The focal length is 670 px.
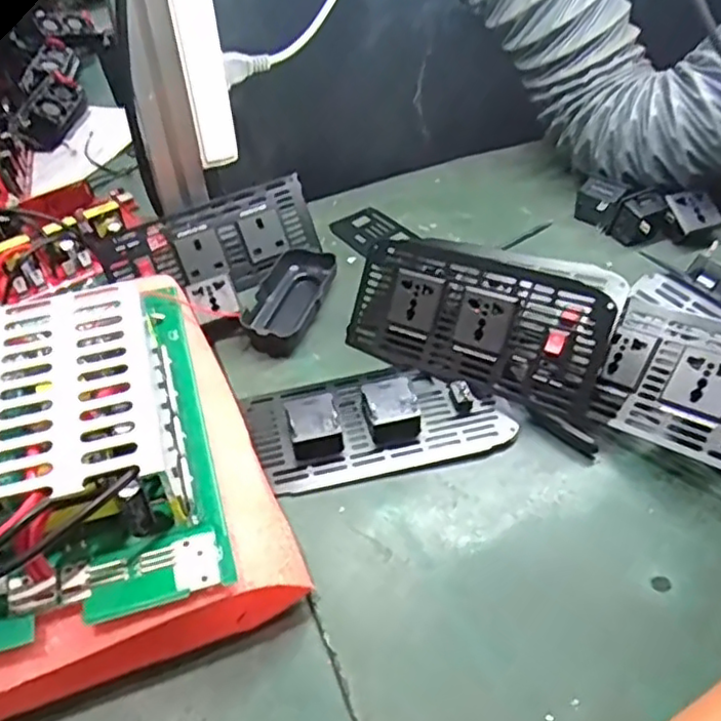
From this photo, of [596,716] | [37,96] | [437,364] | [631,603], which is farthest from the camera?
[37,96]

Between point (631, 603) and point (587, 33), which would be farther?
point (587, 33)

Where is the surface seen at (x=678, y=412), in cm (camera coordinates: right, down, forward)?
(20.2, 3.4, 44.0)

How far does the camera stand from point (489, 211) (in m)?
0.672

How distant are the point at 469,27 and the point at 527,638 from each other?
1.733ft

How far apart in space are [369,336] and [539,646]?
0.833 feet

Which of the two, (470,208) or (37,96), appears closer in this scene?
(470,208)

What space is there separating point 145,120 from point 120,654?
0.393 metres

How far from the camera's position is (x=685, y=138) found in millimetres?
575

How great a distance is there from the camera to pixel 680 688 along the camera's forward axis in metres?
0.352

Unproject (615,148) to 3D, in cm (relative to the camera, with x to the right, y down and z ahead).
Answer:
(22.5, -18.8, 61.1)

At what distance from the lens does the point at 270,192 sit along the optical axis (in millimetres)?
597

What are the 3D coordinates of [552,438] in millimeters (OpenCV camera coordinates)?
(132, 54, 472)

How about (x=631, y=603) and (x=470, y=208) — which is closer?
(x=631, y=603)

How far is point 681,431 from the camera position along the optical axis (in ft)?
1.430

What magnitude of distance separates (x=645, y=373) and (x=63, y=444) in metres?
0.368

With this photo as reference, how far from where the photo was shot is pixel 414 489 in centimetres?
44.6

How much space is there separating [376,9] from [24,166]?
1.438 ft

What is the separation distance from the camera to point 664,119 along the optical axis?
58.2cm

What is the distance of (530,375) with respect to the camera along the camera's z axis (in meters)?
0.471

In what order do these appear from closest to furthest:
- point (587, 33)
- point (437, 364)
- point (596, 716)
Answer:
point (596, 716) → point (437, 364) → point (587, 33)

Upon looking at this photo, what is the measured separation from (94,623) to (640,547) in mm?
318

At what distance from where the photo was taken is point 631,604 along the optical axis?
0.393m
